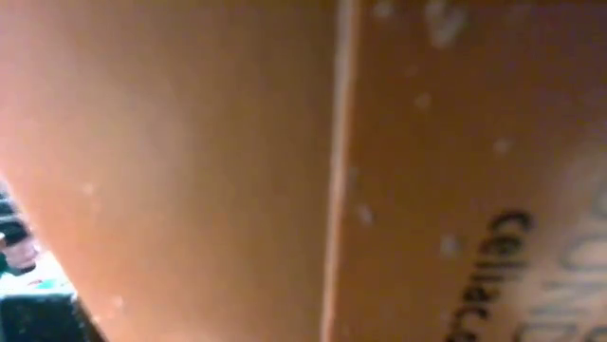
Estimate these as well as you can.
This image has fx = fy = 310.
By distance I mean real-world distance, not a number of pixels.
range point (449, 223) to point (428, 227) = 0.1 inches
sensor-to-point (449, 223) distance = 1.5 inches
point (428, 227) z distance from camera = 1.6 inches
